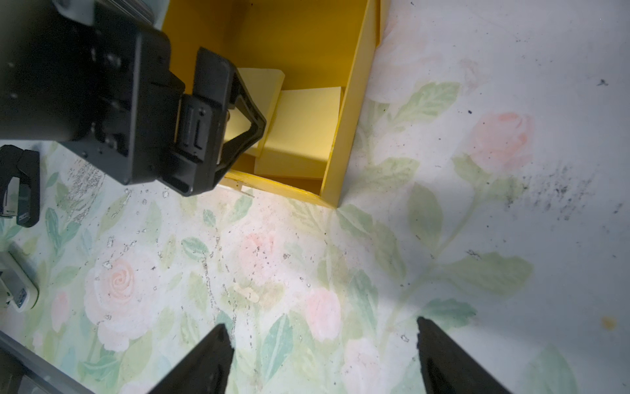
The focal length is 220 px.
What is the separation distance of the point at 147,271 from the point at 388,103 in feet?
0.98

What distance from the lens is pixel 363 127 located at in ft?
0.66

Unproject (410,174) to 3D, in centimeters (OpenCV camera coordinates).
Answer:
(7.7, -2.3, 18.5)

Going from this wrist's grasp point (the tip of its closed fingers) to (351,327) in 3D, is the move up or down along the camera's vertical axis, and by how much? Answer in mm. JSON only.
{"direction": "down", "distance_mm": 42}

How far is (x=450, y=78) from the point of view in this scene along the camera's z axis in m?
0.19

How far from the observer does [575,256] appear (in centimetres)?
15.0

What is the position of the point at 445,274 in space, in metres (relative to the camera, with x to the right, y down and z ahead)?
(0.096, 0.049, 0.168)

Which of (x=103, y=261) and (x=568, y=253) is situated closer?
(x=568, y=253)

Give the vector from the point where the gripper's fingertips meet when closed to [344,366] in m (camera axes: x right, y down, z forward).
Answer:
(0.015, 0.070, 0.083)

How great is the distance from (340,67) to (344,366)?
0.812 ft

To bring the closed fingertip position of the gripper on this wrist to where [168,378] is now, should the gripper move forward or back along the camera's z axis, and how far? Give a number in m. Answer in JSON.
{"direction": "back", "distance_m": 0.027}

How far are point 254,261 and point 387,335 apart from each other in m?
0.13

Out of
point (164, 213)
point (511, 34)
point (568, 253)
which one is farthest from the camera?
point (164, 213)

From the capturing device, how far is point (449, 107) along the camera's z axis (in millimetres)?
185

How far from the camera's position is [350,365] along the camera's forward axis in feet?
0.58

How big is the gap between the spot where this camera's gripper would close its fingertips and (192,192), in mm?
104

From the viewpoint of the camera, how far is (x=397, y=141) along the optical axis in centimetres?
19.2

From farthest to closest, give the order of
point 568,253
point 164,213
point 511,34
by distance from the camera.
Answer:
point 164,213 → point 511,34 → point 568,253

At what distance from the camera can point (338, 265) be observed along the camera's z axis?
0.19 m

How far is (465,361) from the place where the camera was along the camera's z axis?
0.07m

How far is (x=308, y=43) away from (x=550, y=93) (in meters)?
0.21

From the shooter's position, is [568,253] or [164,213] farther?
[164,213]

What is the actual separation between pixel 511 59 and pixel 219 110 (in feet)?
0.74

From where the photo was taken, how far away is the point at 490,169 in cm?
17.1

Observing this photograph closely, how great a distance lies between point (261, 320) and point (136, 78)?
18.4 centimetres

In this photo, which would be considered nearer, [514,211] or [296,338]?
[514,211]

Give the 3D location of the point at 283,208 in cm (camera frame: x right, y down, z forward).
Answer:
(-3.3, 0.4, 21.1)
